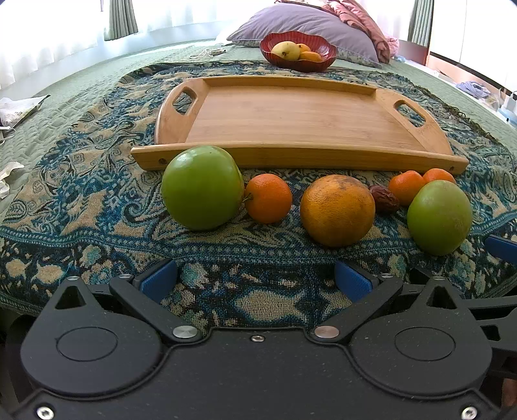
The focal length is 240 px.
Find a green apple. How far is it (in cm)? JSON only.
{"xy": [202, 187], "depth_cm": 13.9}
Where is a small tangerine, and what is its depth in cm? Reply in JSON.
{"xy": [268, 199], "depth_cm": 15.7}
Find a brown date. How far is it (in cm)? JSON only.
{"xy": [385, 199], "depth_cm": 16.8}
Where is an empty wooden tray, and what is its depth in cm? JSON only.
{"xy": [291, 120], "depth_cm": 28.2}
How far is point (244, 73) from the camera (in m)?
0.475
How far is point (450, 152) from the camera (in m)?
0.217
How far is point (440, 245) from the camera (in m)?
0.134
